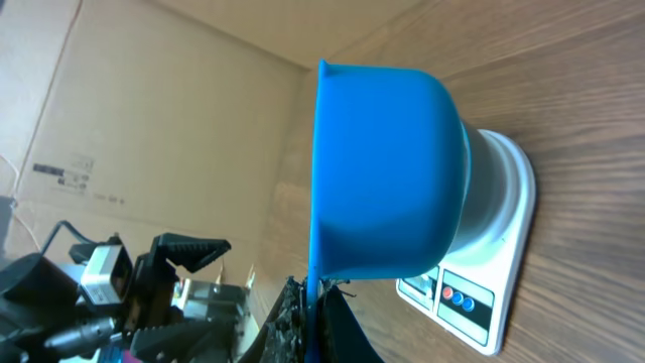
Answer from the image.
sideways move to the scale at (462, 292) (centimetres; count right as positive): 15
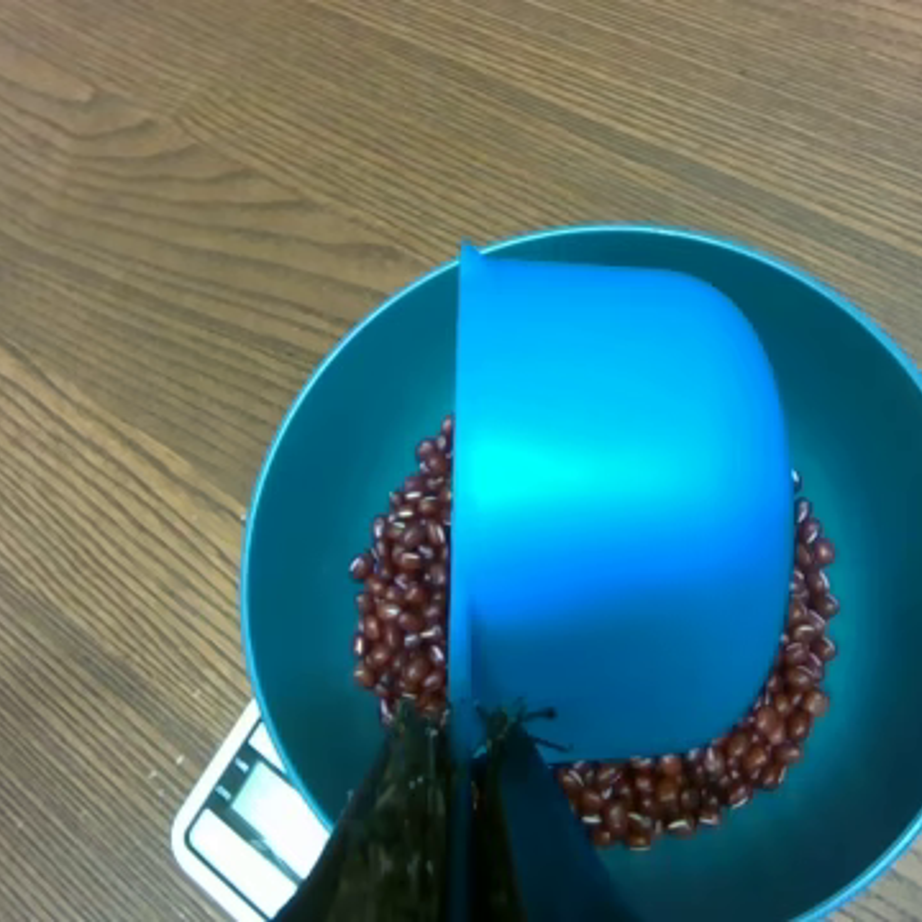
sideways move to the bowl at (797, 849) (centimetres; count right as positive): 7
